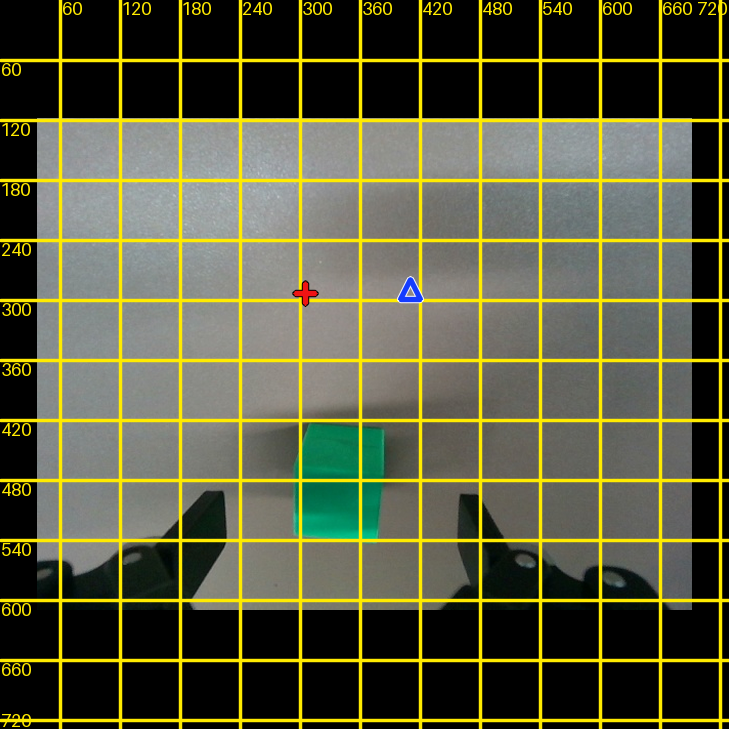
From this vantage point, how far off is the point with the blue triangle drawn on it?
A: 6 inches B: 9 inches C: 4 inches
A
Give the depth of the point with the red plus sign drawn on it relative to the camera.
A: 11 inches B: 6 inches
B
